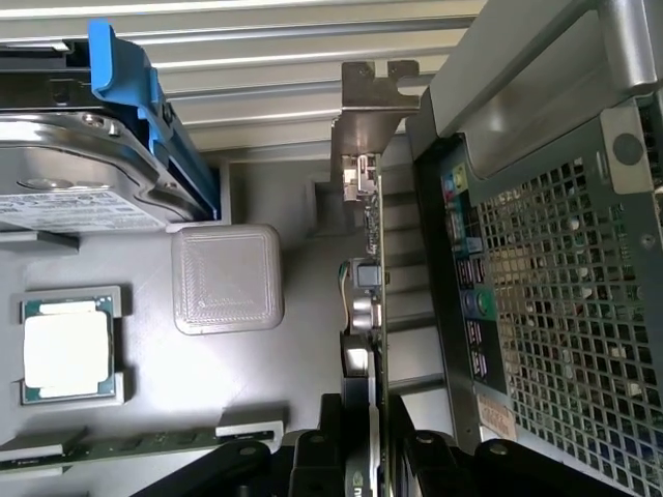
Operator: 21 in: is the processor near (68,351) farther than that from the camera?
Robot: No.
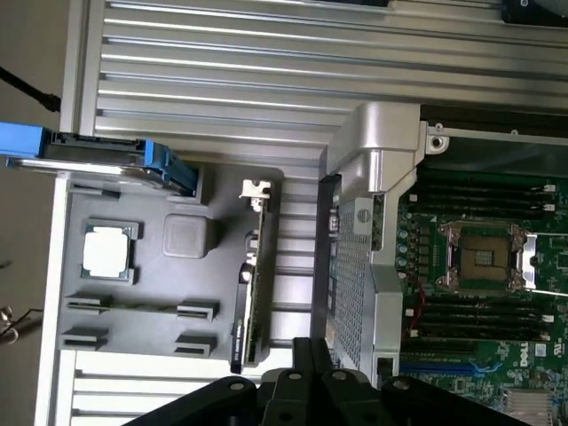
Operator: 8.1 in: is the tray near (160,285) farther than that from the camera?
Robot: Yes.
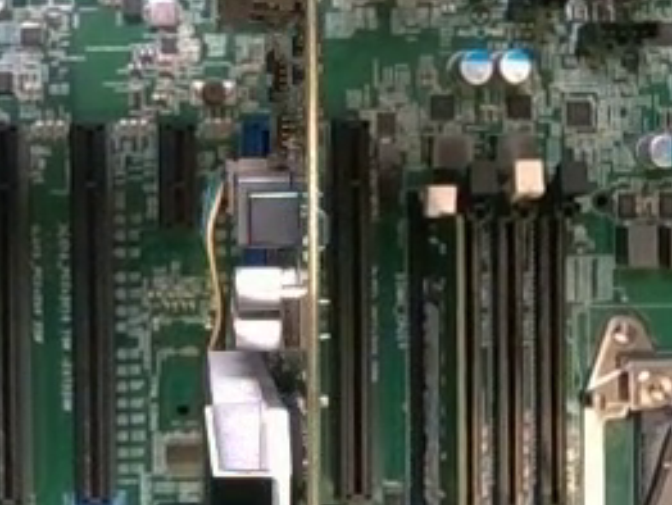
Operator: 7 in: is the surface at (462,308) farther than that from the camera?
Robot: Yes.
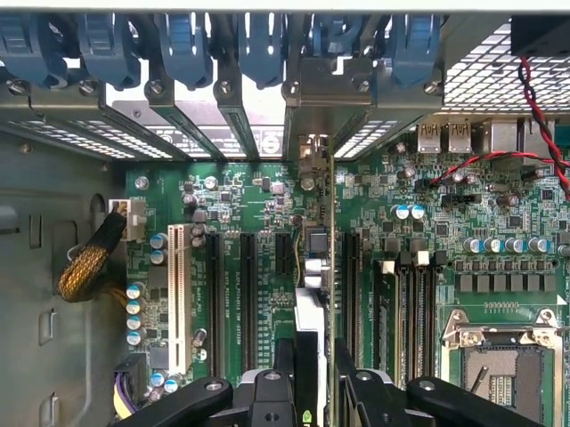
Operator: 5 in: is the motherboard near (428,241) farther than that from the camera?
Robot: Yes.
